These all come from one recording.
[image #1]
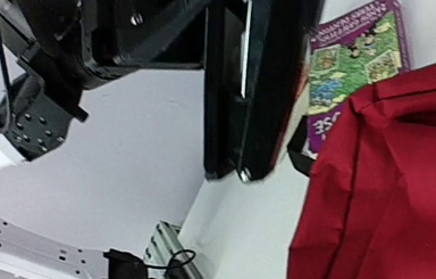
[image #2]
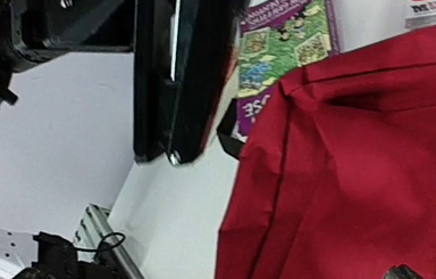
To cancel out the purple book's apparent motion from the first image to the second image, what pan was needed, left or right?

left

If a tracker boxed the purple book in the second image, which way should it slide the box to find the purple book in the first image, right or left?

right

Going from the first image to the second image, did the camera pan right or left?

right

